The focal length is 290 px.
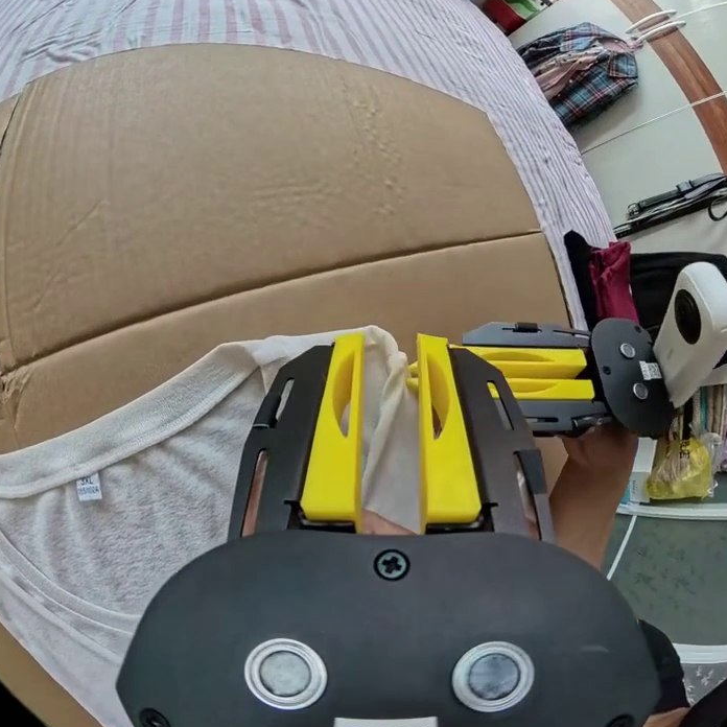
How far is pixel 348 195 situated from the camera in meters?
0.265

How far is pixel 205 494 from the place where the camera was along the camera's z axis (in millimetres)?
184

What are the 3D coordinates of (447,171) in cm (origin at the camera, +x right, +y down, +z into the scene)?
(11.6, -26.8, 34.9)

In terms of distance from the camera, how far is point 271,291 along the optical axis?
225 mm

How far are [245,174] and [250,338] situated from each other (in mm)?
146

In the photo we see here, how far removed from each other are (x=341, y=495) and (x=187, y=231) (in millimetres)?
223

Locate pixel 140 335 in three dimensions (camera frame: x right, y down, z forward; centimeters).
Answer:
(-15.8, -1.6, 17.5)

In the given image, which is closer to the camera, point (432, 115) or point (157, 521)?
point (157, 521)

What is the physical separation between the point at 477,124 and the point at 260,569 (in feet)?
2.157

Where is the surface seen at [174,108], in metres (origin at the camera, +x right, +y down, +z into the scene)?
(-0.182, -0.230, 0.175)

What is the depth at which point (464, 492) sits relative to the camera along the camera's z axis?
2.63 inches

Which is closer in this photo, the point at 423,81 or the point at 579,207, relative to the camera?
the point at 423,81

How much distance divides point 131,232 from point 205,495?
0.201 metres

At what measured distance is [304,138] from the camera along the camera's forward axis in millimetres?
242

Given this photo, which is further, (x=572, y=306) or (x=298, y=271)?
(x=572, y=306)

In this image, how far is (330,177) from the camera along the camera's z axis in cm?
25.6

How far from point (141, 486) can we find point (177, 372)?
8.5cm

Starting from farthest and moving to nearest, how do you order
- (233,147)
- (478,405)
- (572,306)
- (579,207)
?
(579,207)
(572,306)
(233,147)
(478,405)

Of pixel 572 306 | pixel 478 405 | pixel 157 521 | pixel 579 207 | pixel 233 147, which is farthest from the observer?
pixel 579 207

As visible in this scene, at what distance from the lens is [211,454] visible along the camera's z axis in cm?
19.0

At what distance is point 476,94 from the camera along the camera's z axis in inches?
19.15

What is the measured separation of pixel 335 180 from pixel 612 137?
2155 millimetres

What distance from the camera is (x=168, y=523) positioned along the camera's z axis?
16.9cm
